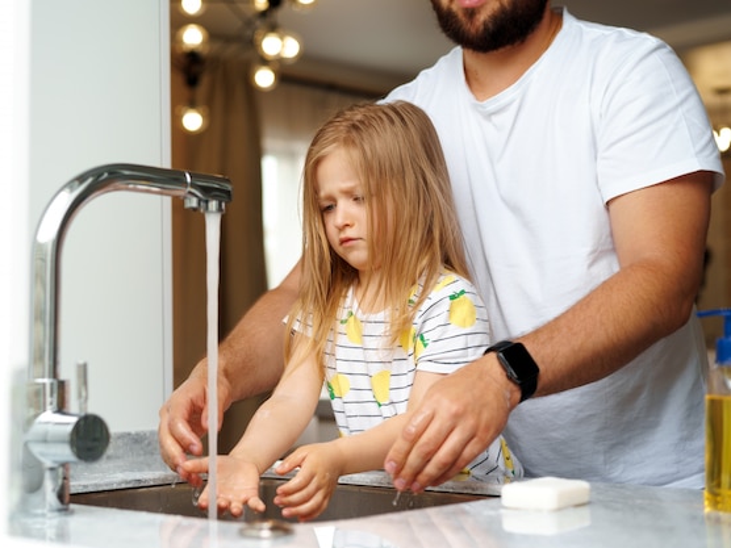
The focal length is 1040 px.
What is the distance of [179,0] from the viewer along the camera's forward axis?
203 inches

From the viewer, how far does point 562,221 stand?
1.56m

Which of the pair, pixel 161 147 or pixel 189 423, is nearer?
pixel 189 423

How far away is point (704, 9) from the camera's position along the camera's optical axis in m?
5.45

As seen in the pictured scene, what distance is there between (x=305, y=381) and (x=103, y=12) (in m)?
0.63

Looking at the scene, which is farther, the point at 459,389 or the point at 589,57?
the point at 589,57

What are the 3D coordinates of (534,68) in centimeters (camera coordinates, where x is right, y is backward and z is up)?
(26, -160, 32)

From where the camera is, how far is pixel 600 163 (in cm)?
149

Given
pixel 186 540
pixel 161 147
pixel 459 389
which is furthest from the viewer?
pixel 161 147

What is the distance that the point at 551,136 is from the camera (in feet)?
5.15

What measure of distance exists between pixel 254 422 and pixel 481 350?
355 mm

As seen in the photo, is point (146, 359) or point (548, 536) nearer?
point (548, 536)

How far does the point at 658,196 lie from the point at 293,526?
32.1 inches

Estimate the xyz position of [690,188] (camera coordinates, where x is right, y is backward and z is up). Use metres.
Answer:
(0.45, -1.43, 0.12)

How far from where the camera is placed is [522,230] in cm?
160

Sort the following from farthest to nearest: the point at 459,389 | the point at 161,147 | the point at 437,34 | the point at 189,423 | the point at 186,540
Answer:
the point at 437,34, the point at 161,147, the point at 189,423, the point at 459,389, the point at 186,540

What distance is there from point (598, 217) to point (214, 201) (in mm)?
709

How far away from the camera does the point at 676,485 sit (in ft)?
5.17

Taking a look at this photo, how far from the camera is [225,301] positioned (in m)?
5.81

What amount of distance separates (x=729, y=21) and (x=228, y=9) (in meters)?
2.66

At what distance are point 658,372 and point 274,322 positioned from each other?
0.61m

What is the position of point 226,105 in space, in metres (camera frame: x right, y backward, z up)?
(-0.79, -5.94, 0.96)

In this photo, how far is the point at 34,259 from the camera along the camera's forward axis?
87cm
